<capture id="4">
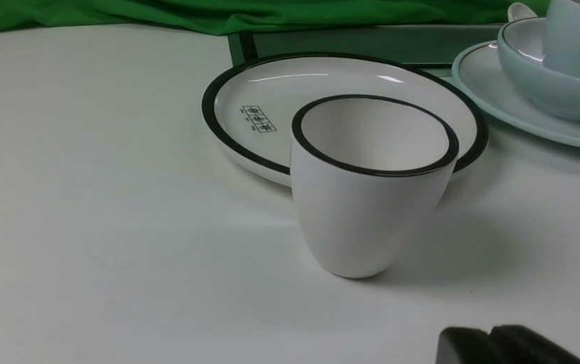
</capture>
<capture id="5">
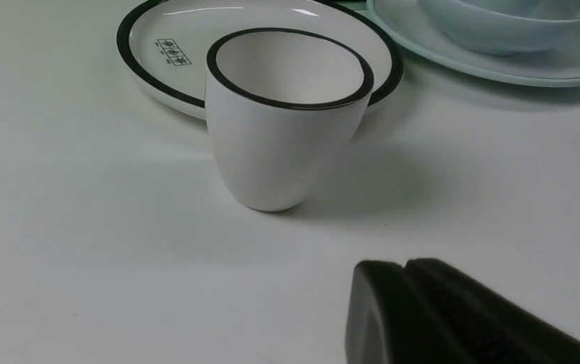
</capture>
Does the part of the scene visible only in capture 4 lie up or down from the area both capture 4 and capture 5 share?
up

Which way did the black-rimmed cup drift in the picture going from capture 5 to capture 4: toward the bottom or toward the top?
toward the bottom

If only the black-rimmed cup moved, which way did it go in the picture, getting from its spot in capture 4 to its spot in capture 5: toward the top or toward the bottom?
toward the top

